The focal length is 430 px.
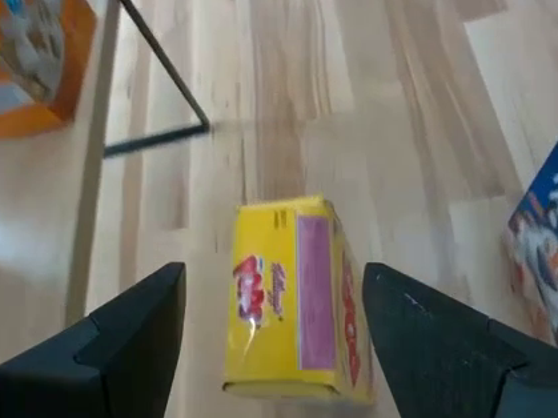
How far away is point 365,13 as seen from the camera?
365 mm

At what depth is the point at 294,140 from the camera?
1.086ft

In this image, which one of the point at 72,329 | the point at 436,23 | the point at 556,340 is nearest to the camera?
the point at 72,329

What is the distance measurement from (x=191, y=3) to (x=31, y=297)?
14.41 inches

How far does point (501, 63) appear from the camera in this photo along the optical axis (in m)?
0.315

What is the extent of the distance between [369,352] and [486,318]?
0.182 metres

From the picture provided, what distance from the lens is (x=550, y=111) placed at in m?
0.293

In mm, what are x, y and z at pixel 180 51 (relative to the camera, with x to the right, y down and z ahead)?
(-94, -150, 403)

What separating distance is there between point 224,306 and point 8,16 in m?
0.205

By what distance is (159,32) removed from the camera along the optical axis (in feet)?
1.390

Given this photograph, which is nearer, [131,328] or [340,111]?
[131,328]

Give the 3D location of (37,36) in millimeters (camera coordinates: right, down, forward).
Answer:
(-100, -72, 170)

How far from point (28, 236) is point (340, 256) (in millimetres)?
127

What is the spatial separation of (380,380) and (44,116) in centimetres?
22.2

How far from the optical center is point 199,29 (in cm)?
40.9

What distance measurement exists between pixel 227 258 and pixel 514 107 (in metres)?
0.219

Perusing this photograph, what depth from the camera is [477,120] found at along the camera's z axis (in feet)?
0.991

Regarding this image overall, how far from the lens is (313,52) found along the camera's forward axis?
362mm

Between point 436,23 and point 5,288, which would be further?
point 436,23

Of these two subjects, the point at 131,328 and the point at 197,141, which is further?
the point at 197,141

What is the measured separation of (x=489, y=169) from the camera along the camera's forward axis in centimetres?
28.6

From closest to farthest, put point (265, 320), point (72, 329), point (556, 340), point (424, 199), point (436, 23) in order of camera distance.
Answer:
point (72, 329), point (265, 320), point (556, 340), point (424, 199), point (436, 23)

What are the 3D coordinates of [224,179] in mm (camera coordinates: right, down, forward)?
(-43, -23, 332)
